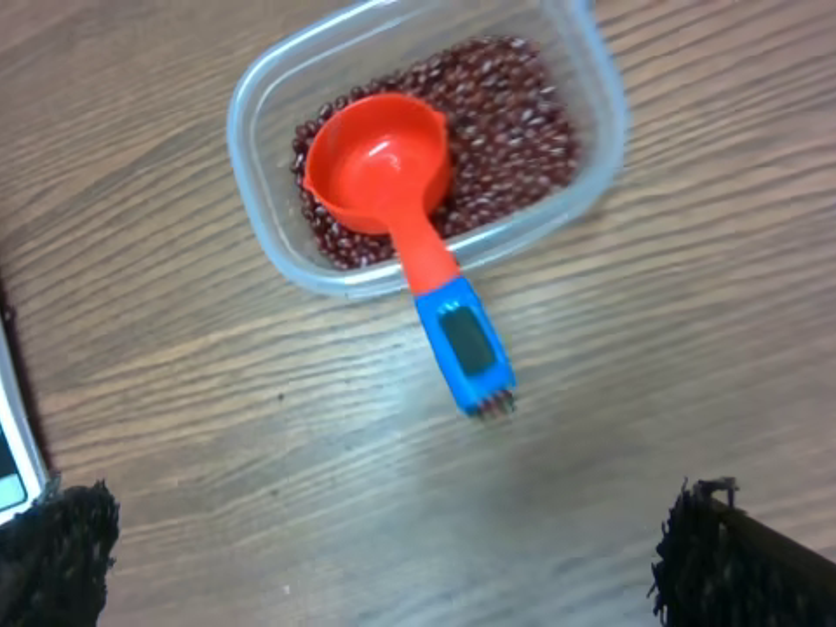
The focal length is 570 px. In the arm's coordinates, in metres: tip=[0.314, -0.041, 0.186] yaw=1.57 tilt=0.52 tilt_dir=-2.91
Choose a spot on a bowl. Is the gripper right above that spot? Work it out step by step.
Bowl: pixel (384, 33)
Going straight down, the gripper lands at: (448, 408)
Offset right in the image ~ -0.025 m
Offset up in the image ~ 0.169 m
Image right, in the arm's axes = (cos(yaw), sin(yaw)) = (cos(1.57), sin(1.57)) = (0.001, 1.000)
Image up, in the arm's axes = (-sin(yaw), cos(yaw)) = (-1.000, 0.001)
Move = offset right * image right + offset up * image up = -0.025 * (0.001, 1.000) + 0.169 * (-1.000, 0.001) = (-0.169, -0.025) m
Goal = tip + move = (0.314, -0.041) + (-0.169, -0.025) = (0.145, -0.066) m
Length of the move = sqrt((-0.169)**2 + (-0.025)**2) = 0.171 m
Lined up (within 0.02 m)? 0.171 >= 0.02, so no
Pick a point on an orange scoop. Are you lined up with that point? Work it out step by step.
Orange scoop: pixel (378, 159)
Going straight down, the gripper lands at: (448, 408)
Offset right in the image ~ -0.032 m
Offset up in the image ~ 0.122 m
Image right, in the arm's axes = (cos(yaw), sin(yaw)) = (cos(1.57), sin(1.57)) = (0.001, 1.000)
Image up, in the arm's axes = (-sin(yaw), cos(yaw)) = (-1.000, 0.001)
Move = offset right * image right + offset up * image up = -0.032 * (0.001, 1.000) + 0.122 * (-1.000, 0.001) = (-0.122, -0.032) m
Goal = tip + move = (0.314, -0.041) + (-0.122, -0.032) = (0.192, -0.073) m
Length of the move = sqrt((-0.122)**2 + (-0.032)**2) = 0.126 m
Lined up (within 0.02 m)? 0.126 >= 0.02, so no
